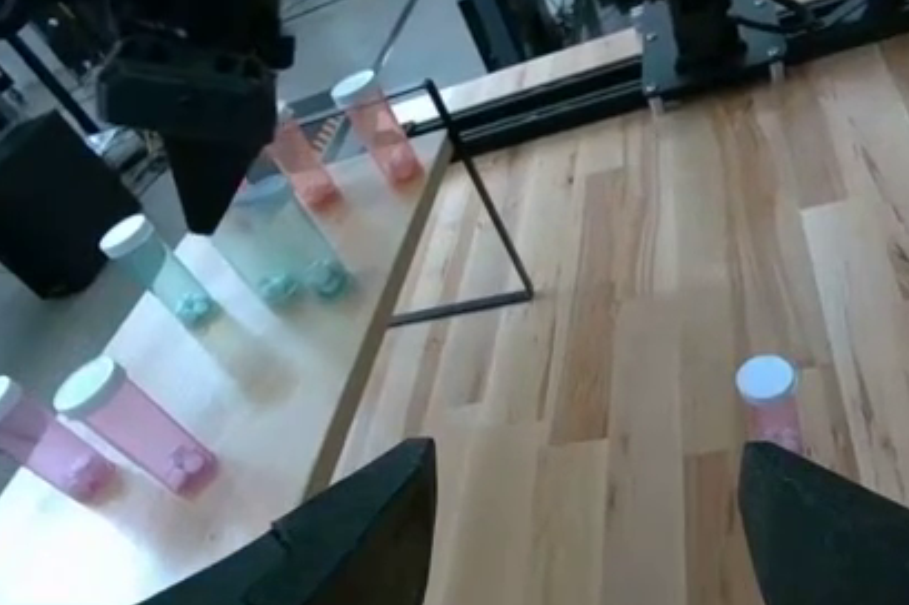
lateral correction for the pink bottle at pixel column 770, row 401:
right
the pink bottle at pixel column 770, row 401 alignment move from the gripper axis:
right by 10 cm, down by 8 cm
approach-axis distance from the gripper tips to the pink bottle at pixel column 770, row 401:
21 cm
